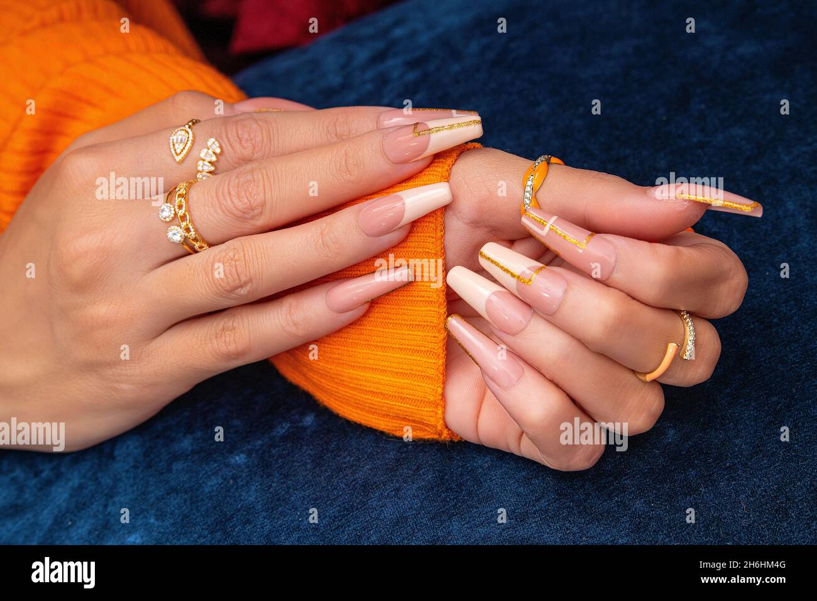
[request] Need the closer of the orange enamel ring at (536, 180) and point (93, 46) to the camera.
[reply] orange enamel ring at (536, 180)
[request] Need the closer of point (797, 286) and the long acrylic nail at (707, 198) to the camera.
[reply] long acrylic nail at (707, 198)
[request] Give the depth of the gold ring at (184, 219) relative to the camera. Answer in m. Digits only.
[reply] 0.275
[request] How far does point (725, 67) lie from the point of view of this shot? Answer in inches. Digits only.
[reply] 13.3
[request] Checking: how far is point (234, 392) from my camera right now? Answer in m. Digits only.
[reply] 0.308
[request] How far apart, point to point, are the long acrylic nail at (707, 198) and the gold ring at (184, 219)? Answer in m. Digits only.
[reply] 0.149
